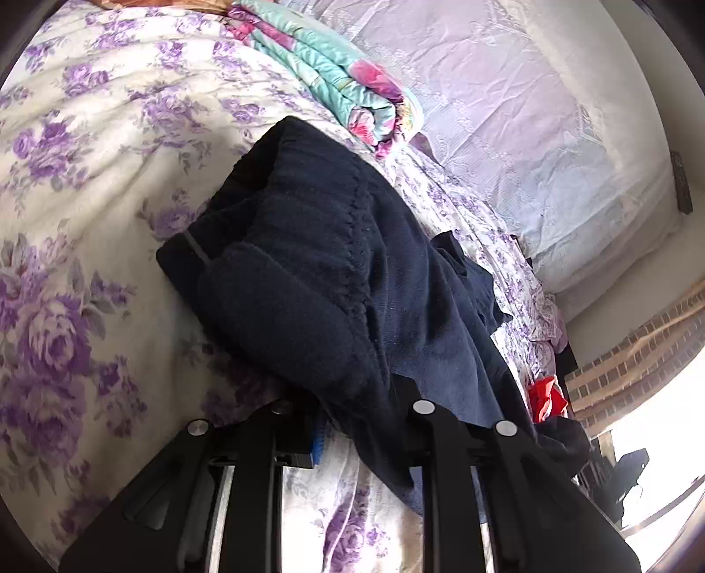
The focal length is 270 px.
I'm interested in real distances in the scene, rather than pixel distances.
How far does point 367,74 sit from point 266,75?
159 millimetres

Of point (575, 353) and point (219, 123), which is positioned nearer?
point (219, 123)

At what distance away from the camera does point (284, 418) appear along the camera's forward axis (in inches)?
2.87

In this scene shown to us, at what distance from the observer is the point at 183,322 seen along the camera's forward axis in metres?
0.084

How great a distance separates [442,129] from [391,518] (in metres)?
0.869

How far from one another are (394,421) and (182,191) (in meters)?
0.137

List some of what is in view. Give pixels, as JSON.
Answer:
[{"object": "purple-flowered bedspread", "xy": [88, 176]}]

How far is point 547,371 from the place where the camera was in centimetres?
75.7

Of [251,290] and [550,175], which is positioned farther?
[550,175]

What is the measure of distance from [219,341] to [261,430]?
0.037 metres

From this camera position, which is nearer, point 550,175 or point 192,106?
point 192,106

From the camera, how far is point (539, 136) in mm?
582

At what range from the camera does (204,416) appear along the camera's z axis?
7.2 cm

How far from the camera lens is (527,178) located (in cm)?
66.0

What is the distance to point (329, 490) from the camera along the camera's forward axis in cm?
9.2

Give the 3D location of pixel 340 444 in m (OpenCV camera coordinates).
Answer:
(-0.004, 0.069, 0.109)

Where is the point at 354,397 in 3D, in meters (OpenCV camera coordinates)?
(0.001, 0.032, 0.077)

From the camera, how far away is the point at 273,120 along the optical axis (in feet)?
0.724
